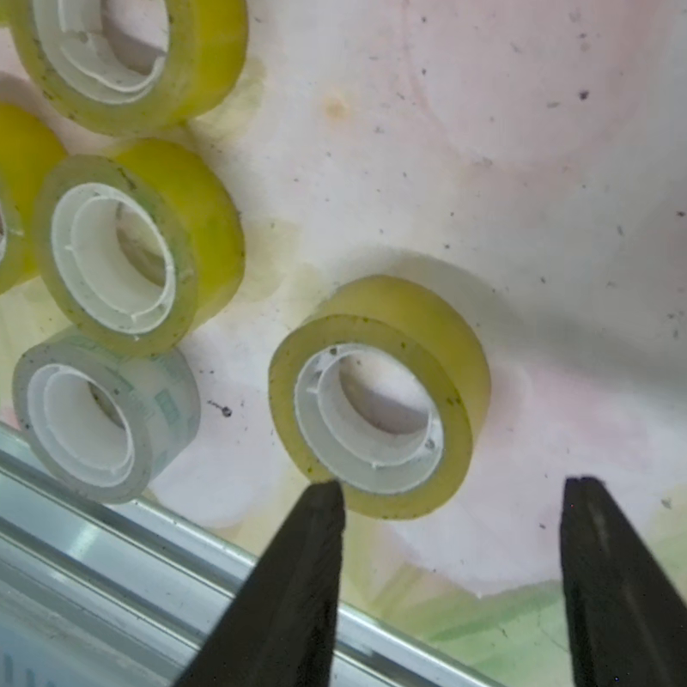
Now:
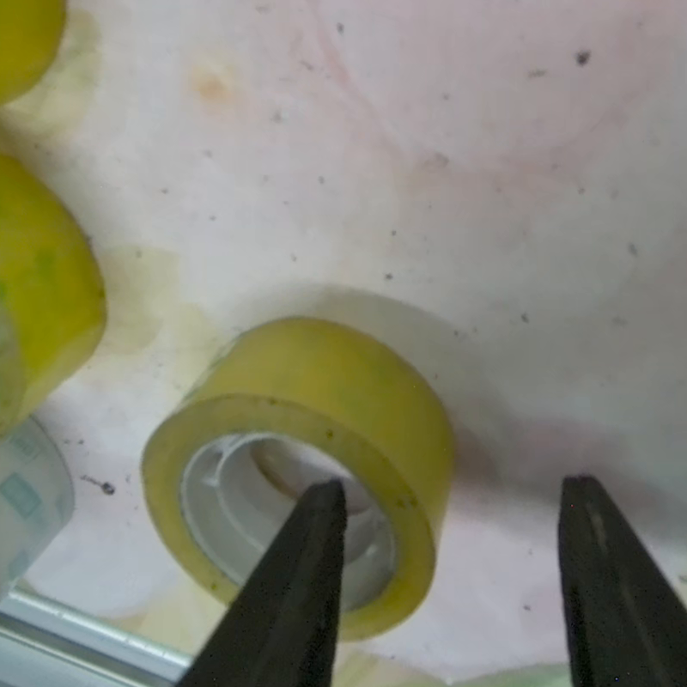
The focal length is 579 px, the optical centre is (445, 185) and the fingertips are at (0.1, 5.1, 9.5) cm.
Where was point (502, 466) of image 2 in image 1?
[525, 399]
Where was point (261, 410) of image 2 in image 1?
[357, 326]
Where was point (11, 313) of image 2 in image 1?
[193, 254]
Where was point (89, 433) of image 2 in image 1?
[219, 364]
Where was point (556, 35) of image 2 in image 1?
[566, 80]
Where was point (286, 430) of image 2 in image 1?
[372, 343]
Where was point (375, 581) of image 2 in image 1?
[426, 463]
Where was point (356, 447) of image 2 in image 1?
[420, 356]
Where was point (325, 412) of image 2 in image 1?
[401, 328]
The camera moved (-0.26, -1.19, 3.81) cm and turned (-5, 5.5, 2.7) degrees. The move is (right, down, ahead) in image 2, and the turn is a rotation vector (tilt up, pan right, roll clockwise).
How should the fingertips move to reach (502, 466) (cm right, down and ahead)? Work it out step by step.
Match in image 1: (525, 399)
Lens distortion: small
Without the rotation = (525, 399) rotated by (5, -5.5, -2.7) degrees = (476, 339)
Parallax in y = 339 - 466 = -127 px
Pixels from centre = 339 - 185 = 154 px
Depth = (focal length * move down - pixels from centre * move ahead) / parallax = (579 * (-1.19) - 154 * 3.81) / (-127) = (-689.01 - 586.74) / (-127) = -1275.75 / (-127) = 10.0 cm
Right of the camera ≈ 1.0 cm
Down from the camera ≈ 4.6 cm
Offset = (right, down, depth) - fingertips = (1.0, 4.6, 10.0) - (0.1, 5.1, 9.5) = (0.9, -0.5, 0.5) cm
Is that point where the fingertips would close? maybe
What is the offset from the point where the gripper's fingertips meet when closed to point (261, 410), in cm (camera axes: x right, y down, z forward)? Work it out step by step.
Match in image 1: (357, 326)
Lens distortion: small
Without the rotation = (357, 326) rotated by (5, -5.5, -2.7) degrees = (307, 281)
Parallax in y = 281 - 410 = -129 px
Pixels from centre = 281 - 185 = 96 px
Depth = (focal length * move down - pixels from centre * move ahead) / parallax = (579 * (-1.19) - 96 * 3.81) / (-129) = (-689.01 - 365.76) / (-129) = -1054.77 / (-129) = 8.2 cm
Right of the camera ≈ -2.6 cm
Down from the camera ≈ 3.0 cm
Offset = (right, down, depth) - fingertips = (-2.6, 3.0, 8.2) - (0.1, 5.1, 9.5) = (-2.7, -2.1, -1.3) cm
Is that point where the fingertips would close? no
